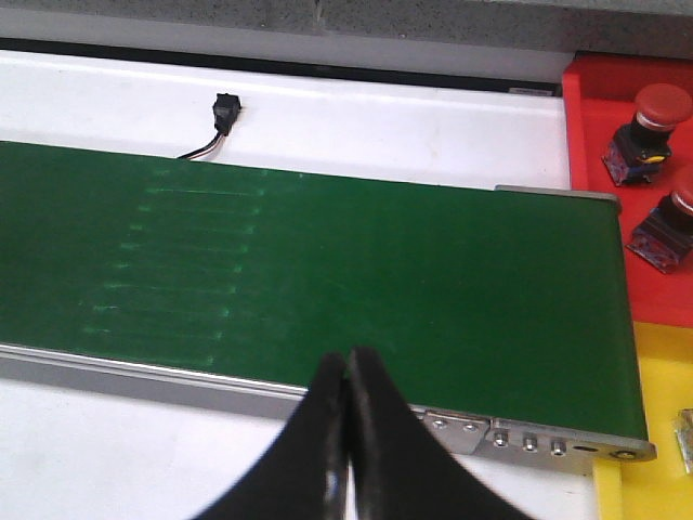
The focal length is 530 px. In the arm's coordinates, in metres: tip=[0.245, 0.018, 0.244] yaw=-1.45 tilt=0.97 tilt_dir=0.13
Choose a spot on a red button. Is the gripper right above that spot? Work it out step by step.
Red button: at (665, 103)
Going straight down, the gripper lands at: (367, 518)
Gap right in the picture ≈ 0.219 m
Gap up in the picture ≈ 0.256 m
Picture right, in the arm's axes = (cos(yaw), sin(yaw)) = (cos(-1.45), sin(-1.45)) = (0.121, -0.993)
Picture up, in the arm's axes = (-sin(yaw), cos(yaw)) = (0.993, 0.121)
Move = gap right * picture right + gap up * picture up = 0.219 * (0.121, -0.993) + 0.256 * (0.993, 0.121) = (0.281, -0.186) m
Goal = tip + move = (0.245, 0.018) + (0.281, -0.186) = (0.526, -0.168) m
Length of the move = sqrt(0.281^2 + (-0.186)^2) = 0.337 m
Lined up (within 0.02 m)? 0.337 >= 0.02, so no
